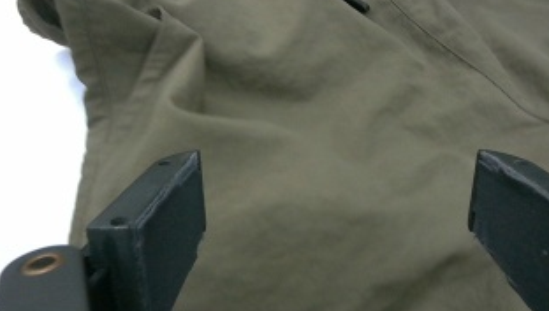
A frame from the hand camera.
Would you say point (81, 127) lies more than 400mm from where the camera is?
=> No.
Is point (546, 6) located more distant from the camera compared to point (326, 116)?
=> Yes.
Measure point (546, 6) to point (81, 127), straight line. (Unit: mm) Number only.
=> 345
